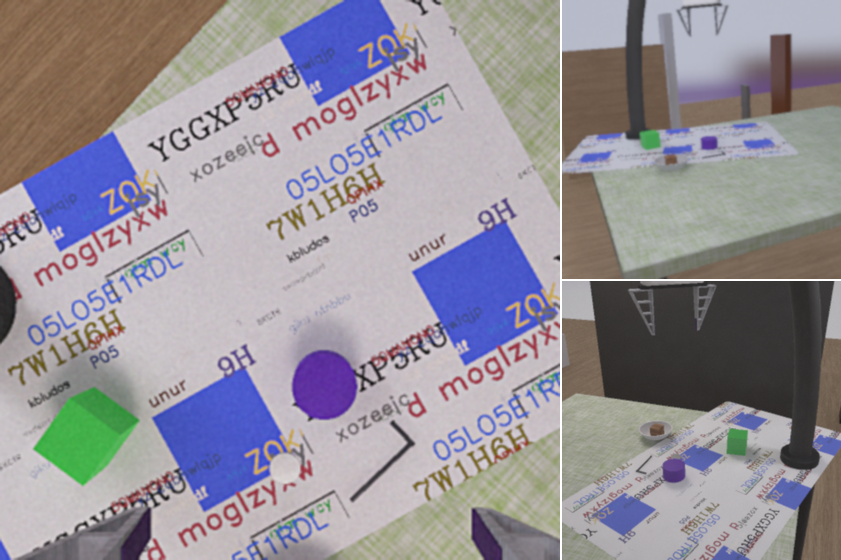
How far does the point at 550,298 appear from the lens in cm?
44.1

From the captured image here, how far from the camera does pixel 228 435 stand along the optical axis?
457mm

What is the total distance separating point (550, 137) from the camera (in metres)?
0.443

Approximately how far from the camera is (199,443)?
45.9 centimetres

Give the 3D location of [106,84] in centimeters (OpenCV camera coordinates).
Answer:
(-35.4, -40.0, 118.3)

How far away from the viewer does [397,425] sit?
17.51 inches

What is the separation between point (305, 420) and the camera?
0.453m

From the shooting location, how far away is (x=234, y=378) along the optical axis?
457mm

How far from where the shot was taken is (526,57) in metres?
0.445

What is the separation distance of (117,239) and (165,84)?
0.428 feet

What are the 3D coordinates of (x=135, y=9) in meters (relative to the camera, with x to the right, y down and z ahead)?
(-0.294, -0.553, 1.181)

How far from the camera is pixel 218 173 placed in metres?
0.460

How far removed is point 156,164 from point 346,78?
168 millimetres

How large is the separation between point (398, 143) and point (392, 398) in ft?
0.671

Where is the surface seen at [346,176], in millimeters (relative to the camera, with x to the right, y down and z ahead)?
(53, -83, 453)
